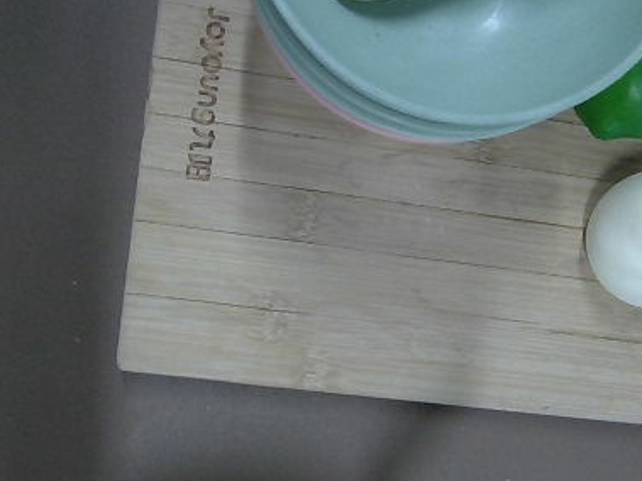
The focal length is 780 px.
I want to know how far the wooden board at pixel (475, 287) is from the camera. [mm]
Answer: Close to 340 millimetres.
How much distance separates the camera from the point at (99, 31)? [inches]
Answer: 13 inches, roughly.
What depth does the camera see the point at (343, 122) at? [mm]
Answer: That's 328 millimetres.
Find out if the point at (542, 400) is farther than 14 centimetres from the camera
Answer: Yes.
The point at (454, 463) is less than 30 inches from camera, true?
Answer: Yes.
